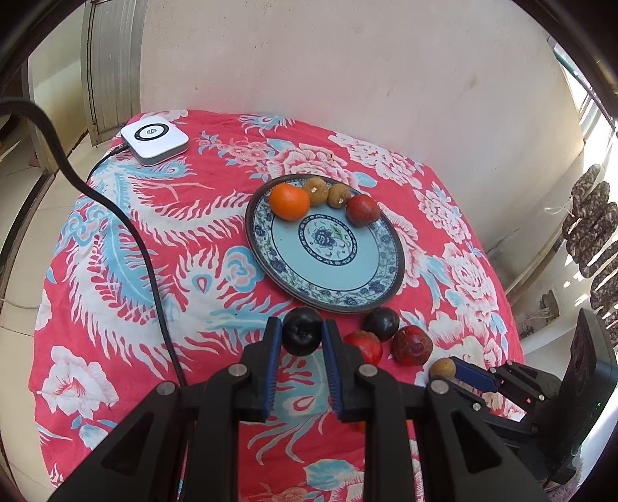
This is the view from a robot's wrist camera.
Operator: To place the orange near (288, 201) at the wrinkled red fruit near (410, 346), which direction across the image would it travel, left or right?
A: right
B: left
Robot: A
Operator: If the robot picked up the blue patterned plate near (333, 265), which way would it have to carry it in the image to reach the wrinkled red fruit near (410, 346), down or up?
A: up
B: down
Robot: B
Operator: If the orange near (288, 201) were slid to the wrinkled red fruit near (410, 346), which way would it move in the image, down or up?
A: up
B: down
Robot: B
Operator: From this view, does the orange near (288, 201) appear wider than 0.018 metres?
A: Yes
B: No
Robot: A
